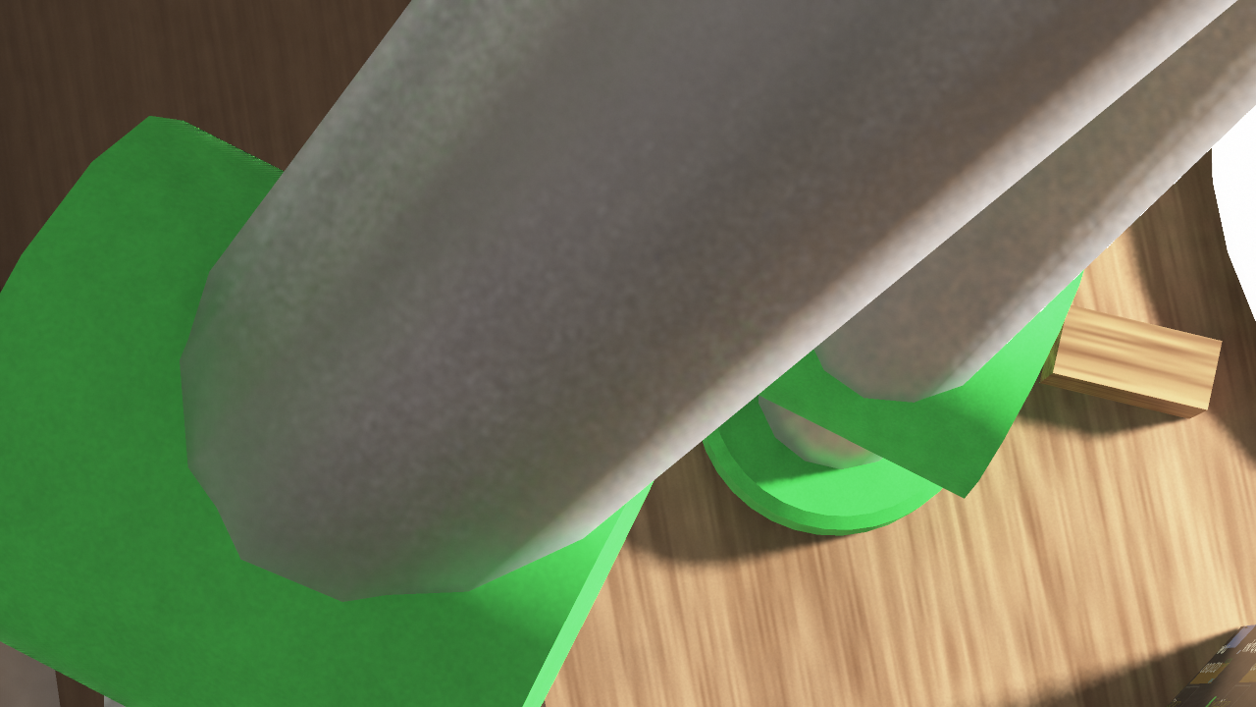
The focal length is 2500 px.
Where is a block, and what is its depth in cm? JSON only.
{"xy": [1132, 362], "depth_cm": 79.1}
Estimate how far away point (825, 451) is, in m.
0.74
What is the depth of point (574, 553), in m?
0.28
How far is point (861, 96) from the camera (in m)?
0.20
